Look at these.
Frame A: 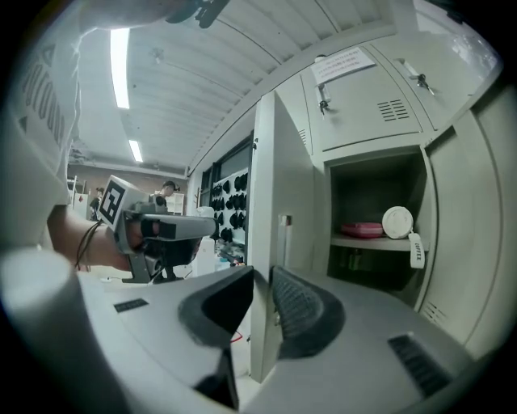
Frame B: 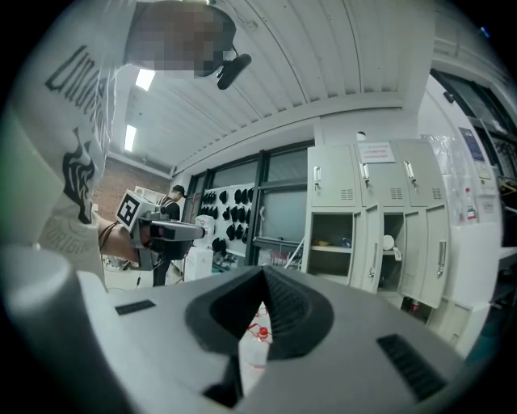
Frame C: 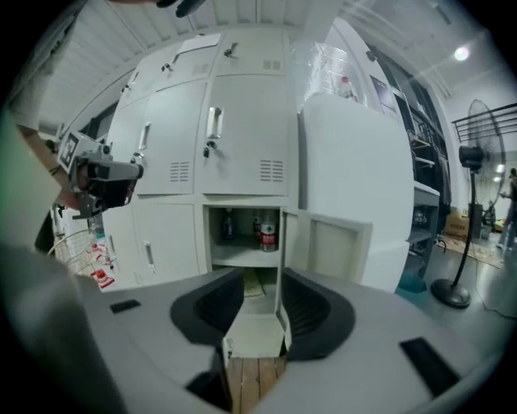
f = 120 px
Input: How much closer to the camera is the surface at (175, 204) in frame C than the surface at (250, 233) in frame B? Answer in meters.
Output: 1.34
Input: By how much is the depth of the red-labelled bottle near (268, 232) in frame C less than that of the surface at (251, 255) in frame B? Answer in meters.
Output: 1.16
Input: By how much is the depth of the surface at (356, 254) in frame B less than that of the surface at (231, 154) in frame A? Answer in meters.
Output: 2.00
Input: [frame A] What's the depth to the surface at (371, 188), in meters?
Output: 0.43
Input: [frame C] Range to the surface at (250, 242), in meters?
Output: 0.61
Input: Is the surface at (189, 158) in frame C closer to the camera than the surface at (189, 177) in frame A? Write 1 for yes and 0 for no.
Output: 1
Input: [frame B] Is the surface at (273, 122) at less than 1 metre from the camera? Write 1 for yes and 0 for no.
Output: 0
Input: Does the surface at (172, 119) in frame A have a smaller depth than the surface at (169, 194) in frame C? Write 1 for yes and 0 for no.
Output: 0
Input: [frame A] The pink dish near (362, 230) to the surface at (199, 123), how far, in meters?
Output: 2.71
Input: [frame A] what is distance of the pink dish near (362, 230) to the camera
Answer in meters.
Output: 0.28
